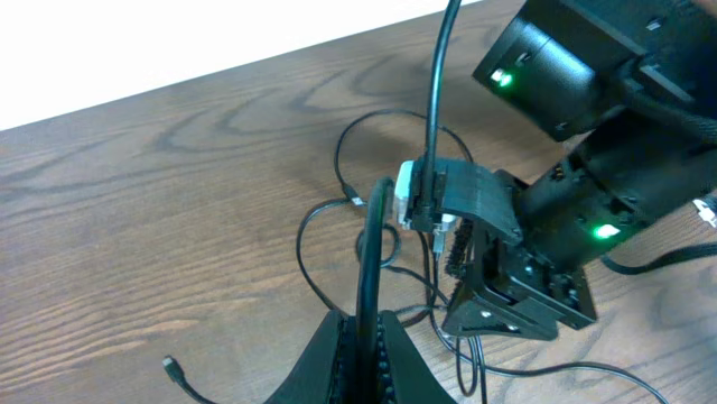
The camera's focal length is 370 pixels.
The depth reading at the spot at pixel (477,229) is twenty-four centimetres.
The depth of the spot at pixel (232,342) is forty-two centimetres.
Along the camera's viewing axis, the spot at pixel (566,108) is seventeen centimetres out.
